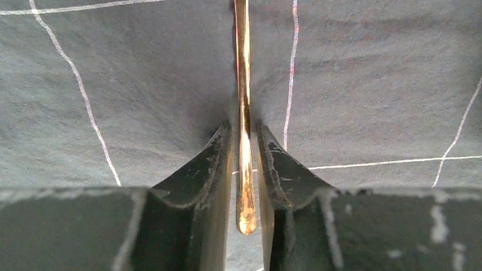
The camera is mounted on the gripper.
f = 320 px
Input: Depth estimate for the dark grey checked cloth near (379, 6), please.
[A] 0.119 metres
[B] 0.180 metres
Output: A
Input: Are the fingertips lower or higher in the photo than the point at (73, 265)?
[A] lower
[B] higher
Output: B
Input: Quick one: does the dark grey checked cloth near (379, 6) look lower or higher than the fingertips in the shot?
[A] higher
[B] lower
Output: A
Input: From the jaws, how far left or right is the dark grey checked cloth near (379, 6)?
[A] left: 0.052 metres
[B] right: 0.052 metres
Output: B
